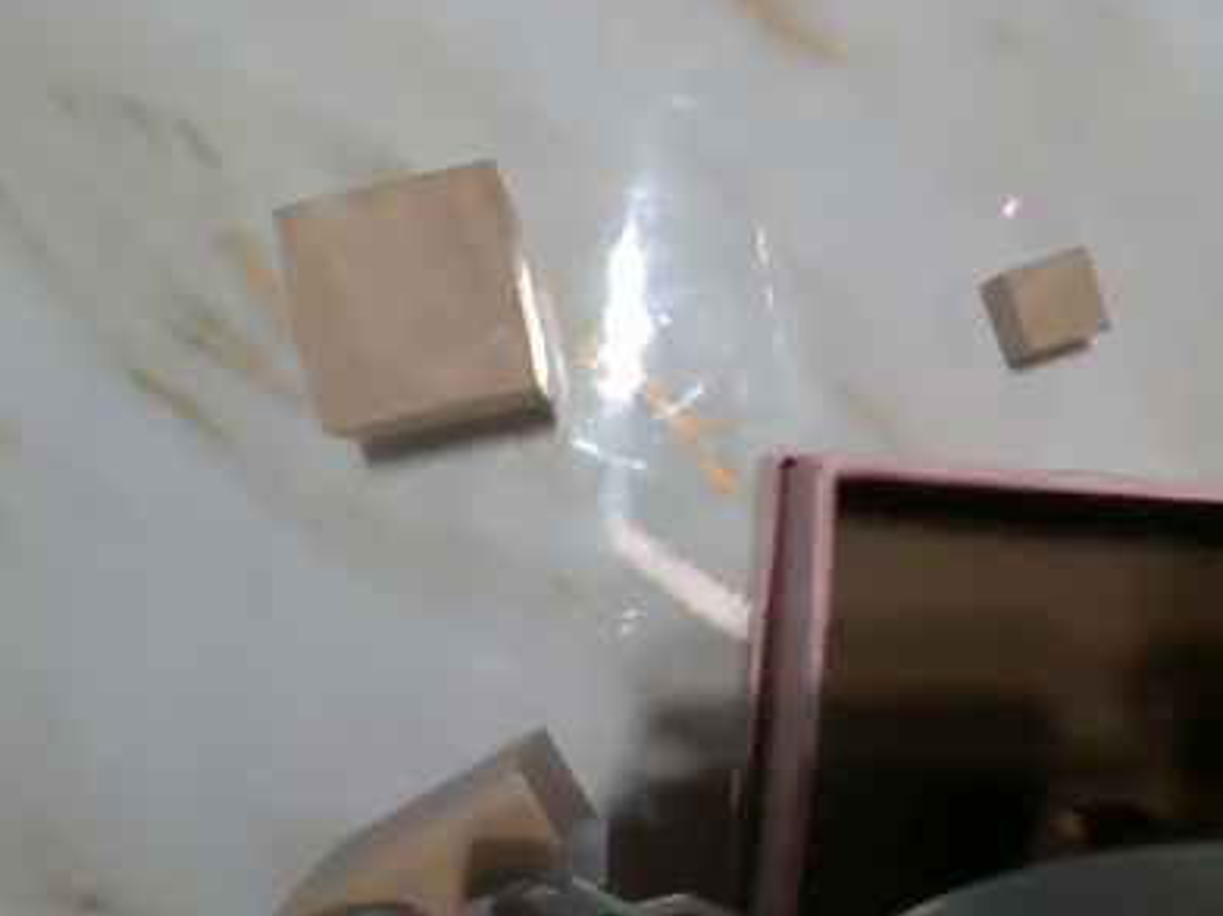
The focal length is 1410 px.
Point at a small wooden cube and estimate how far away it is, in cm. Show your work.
Location: (405, 267)
Edges: (296, 329), (530, 283)
Span in the image = sqrt((530 - 296)^2 + (329 - 283)^2) = 238 px
True span: about 5.0 cm
Distance from the camera = focal length * true span / span in the image = 1410 * 5.0 / 238 = 29.6 cm
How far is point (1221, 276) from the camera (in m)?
0.340
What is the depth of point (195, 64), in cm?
34.5
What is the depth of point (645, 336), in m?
0.344
